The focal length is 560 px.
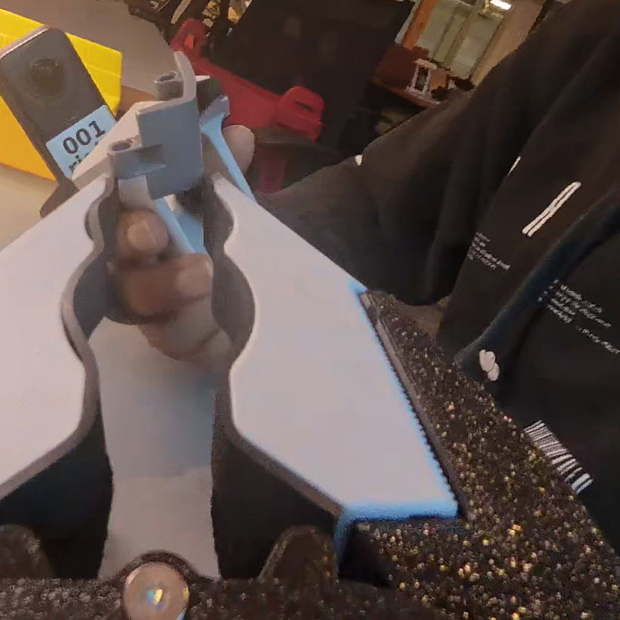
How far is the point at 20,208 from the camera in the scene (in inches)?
15.67

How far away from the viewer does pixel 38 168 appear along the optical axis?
0.46 m

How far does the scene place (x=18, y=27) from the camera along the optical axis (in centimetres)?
54.4

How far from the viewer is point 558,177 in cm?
33.0

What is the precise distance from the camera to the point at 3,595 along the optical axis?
0.165 feet

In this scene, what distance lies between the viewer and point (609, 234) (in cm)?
28.5

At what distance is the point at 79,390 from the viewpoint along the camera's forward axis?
0.242ft

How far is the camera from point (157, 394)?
306mm

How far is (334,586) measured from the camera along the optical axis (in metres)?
0.06
